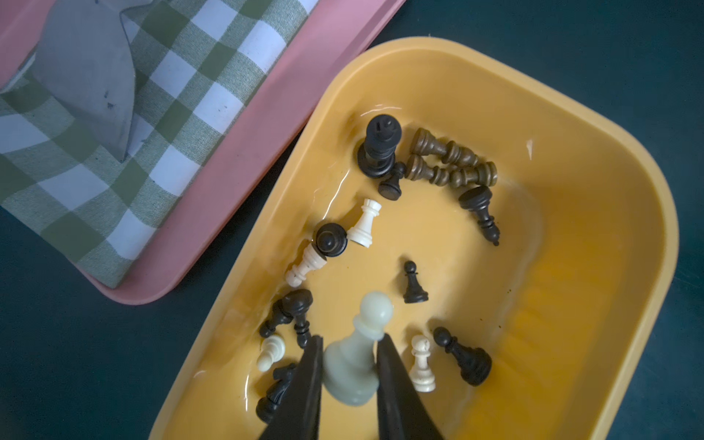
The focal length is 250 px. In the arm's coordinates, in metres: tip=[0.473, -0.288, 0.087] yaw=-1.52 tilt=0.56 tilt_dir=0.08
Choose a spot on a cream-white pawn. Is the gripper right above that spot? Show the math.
Cream-white pawn: pixel (354, 365)
Spot straight below the gripper: (349, 353)
Gap right in the picture ~ 0.002 m
Gap up in the picture ~ 0.001 m
Picture right, in the arm's axes = (cos(yaw), sin(yaw)) = (cos(-1.52), sin(-1.52)) = (0.051, -0.999)
Picture up, in the arm's axes = (-sin(yaw), cos(yaw)) = (0.999, 0.051)
Move = gap right * picture right + gap up * picture up = 0.002 * (0.051, -0.999) + 0.001 * (0.999, 0.051) = (0.001, -0.002) m
Goal = tip + move = (0.473, -0.288) + (0.001, -0.002) = (0.474, -0.290) m
Length of the move = sqrt(0.001**2 + (-0.002)**2) = 0.002 m
Lined up (within 0.02 m)? 0.002 < 0.02, so yes
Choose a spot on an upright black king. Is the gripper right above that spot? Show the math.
Upright black king: pixel (381, 144)
Spot straight below the gripper: (349, 353)
Gap right in the picture ~ 0.016 m
Gap up in the picture ~ 0.084 m
Picture right, in the arm's axes = (cos(yaw), sin(yaw)) = (cos(-1.52), sin(-1.52)) = (0.051, -0.999)
Picture up, in the arm's axes = (-sin(yaw), cos(yaw)) = (0.999, 0.051)
Move = gap right * picture right + gap up * picture up = 0.016 * (0.051, -0.999) + 0.084 * (0.999, 0.051) = (0.085, -0.012) m
Goal = tip + move = (0.473, -0.288) + (0.085, -0.012) = (0.558, -0.300) m
Length of the move = sqrt(0.085**2 + (-0.012)**2) = 0.086 m
Lined up (within 0.02 m)? 0.086 >= 0.02, so no
